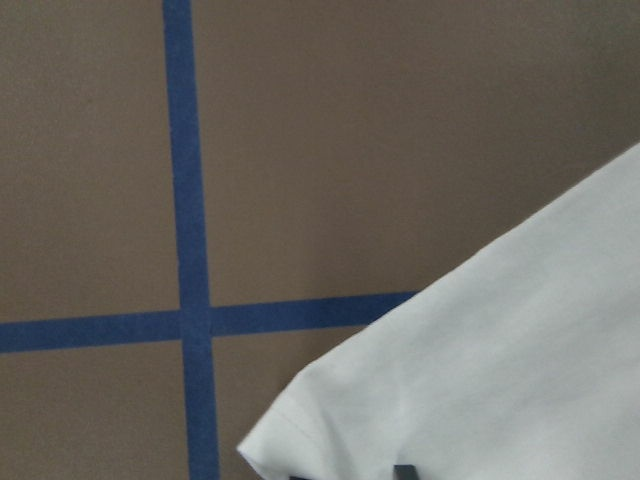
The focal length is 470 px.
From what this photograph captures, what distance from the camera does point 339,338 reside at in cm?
15.6

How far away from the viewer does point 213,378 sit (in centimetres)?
15.5

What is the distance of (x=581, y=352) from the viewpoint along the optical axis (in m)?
0.156

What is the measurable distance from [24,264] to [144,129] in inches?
2.40

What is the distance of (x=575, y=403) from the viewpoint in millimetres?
155

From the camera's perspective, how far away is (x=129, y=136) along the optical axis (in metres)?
0.160

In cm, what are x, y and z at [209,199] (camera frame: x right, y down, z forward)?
(-3.8, -1.5, 15.9)

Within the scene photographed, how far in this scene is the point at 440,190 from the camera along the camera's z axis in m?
0.160

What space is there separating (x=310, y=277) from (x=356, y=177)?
38 millimetres

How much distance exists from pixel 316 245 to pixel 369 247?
1.8 cm

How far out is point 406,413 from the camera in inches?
6.06

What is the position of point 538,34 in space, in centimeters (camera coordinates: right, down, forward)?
(7.7, -7.4, 16.4)

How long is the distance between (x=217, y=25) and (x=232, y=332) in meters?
0.107

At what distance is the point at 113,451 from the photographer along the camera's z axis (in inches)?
6.01

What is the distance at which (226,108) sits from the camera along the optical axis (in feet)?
0.528

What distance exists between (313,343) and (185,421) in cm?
4.9

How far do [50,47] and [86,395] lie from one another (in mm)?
120

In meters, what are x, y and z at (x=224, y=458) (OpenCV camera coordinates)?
(-0.032, 0.071, 0.153)
